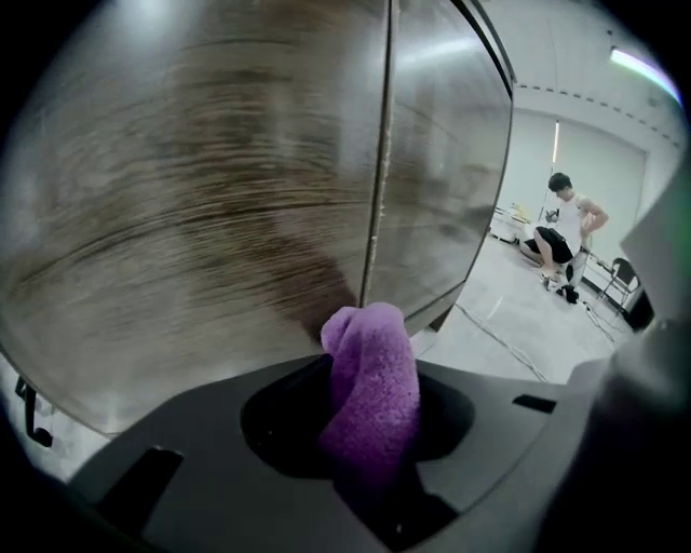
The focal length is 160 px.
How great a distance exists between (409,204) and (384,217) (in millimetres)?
31

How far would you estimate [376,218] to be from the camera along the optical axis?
11.8cm

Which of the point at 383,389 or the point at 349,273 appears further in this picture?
the point at 349,273

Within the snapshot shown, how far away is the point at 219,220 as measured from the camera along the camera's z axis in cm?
6.2

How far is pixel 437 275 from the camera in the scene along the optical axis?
24.8 centimetres

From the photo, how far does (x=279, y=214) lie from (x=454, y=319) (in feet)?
2.246

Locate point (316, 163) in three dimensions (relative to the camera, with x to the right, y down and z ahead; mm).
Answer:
(-17, -59, 75)

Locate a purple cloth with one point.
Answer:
(373, 378)

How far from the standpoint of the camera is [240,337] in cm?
9.5

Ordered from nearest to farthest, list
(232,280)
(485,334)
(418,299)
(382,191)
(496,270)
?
(232,280), (382,191), (418,299), (485,334), (496,270)

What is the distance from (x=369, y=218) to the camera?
0.114 m

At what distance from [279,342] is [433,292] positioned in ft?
0.844

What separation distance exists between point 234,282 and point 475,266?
137.1 centimetres

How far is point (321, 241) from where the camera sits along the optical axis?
100 millimetres

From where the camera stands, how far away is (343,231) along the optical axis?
4.20 inches

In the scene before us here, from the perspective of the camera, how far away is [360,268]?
13.3 cm

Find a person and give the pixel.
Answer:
(564, 233)

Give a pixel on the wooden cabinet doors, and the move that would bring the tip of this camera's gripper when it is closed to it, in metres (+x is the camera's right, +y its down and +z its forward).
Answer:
[216,194], offset (-0.067, -0.089, -0.054)

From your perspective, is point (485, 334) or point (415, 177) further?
point (485, 334)

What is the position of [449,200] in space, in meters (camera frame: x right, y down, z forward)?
(0.120, -0.090, 0.166)
